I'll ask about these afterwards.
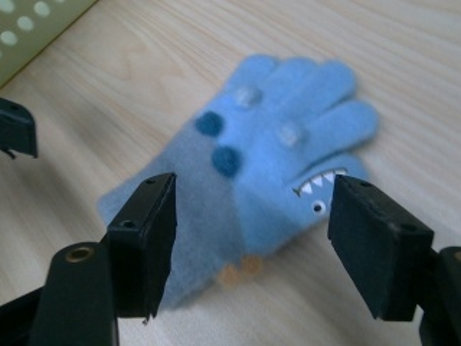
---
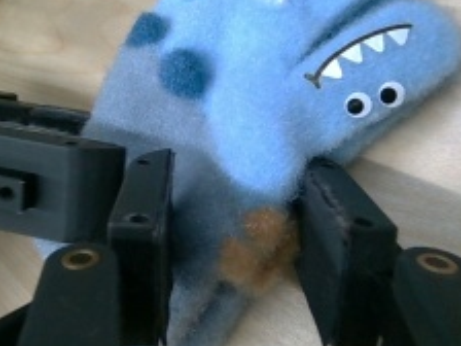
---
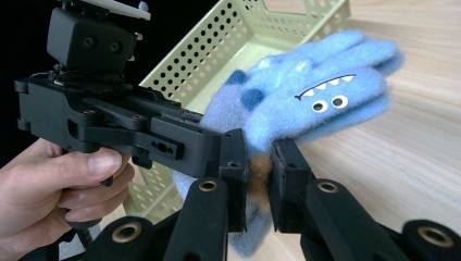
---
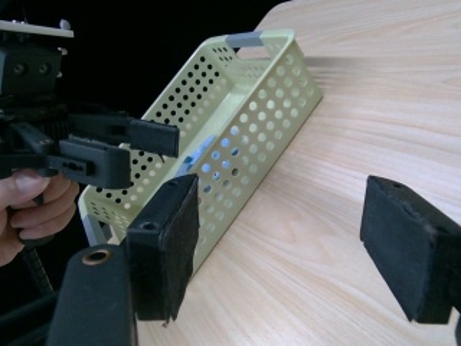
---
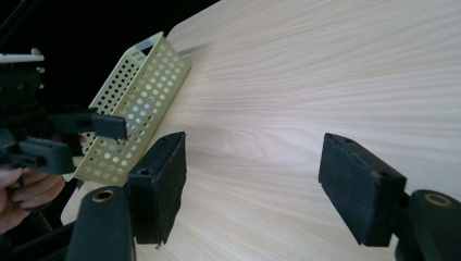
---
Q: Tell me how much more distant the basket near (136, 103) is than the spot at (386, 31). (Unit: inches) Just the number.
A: 7.6
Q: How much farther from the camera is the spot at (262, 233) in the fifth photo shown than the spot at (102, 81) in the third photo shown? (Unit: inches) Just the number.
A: 1.0
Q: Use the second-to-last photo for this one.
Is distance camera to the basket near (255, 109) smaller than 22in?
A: yes
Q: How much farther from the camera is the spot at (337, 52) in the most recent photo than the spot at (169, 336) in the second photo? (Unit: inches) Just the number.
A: 5.1
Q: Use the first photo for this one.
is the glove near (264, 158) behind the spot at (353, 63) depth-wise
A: no
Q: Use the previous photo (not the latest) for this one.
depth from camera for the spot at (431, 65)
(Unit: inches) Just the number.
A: 10.8
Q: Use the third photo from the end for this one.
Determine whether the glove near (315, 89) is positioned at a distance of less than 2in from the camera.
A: no
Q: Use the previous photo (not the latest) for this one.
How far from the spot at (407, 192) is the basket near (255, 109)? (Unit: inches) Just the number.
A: 9.2
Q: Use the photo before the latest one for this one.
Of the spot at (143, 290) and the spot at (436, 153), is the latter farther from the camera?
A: yes
